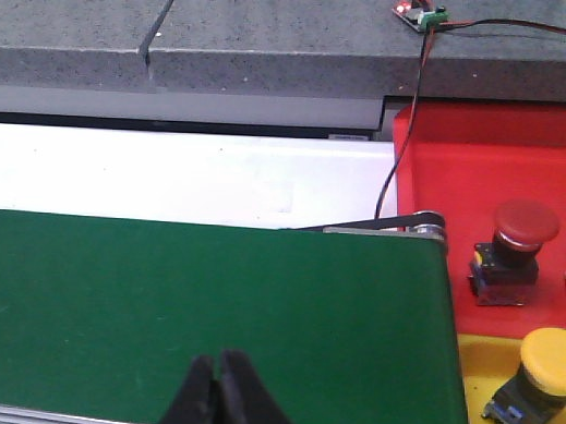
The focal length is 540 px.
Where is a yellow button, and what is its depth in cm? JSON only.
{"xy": [542, 351], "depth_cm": 28.5}
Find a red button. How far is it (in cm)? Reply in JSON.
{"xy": [528, 222], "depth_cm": 34.3}
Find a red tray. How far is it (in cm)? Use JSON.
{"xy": [474, 157], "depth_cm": 50.0}
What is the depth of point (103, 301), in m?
0.34
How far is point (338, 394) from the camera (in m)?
0.29
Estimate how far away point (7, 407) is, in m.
0.30
